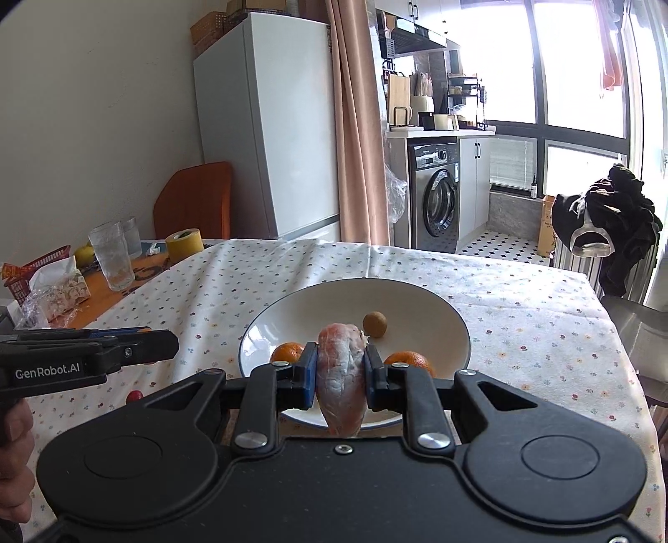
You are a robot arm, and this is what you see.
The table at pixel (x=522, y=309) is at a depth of 33.3 centimetres.
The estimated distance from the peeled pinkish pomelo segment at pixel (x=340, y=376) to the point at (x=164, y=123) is 149.2 centimetres.
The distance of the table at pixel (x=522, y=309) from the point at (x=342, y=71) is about 117.3 centimetres.
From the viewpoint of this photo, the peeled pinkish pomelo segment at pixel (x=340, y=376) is 11.2 centimetres away.
